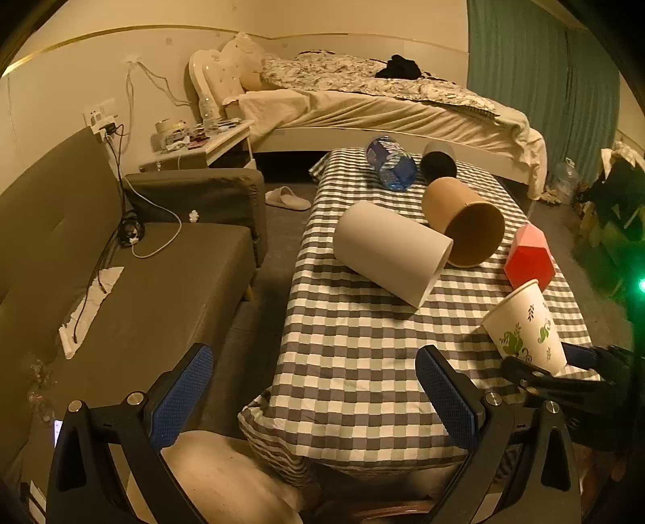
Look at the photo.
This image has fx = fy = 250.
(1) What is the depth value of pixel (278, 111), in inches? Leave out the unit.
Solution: 44.0
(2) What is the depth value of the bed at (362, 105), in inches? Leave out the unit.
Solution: 40.6
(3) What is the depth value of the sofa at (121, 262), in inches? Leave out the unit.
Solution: 23.9
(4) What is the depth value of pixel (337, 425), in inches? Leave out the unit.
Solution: 6.2
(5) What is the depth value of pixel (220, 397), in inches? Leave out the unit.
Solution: 24.6
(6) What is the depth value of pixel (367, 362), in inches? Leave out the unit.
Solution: 7.5
